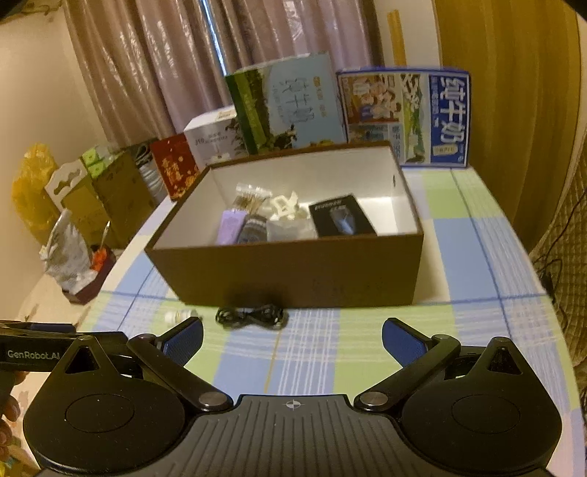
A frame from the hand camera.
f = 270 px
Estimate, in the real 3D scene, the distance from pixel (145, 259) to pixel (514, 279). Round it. 0.66 m
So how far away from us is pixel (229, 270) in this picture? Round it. 0.32 m
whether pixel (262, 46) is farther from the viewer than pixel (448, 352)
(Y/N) Y
